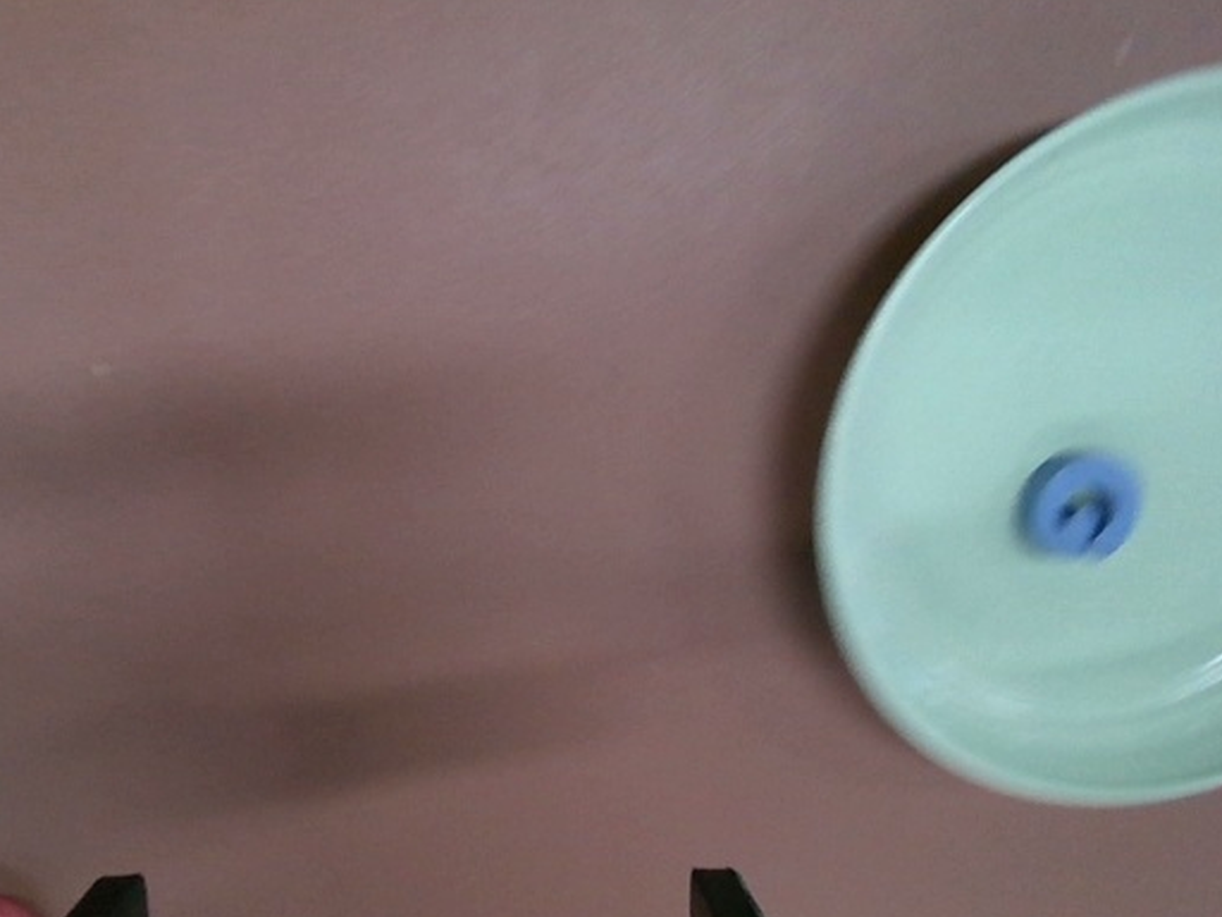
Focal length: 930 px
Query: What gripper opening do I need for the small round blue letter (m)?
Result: 0.034 meters
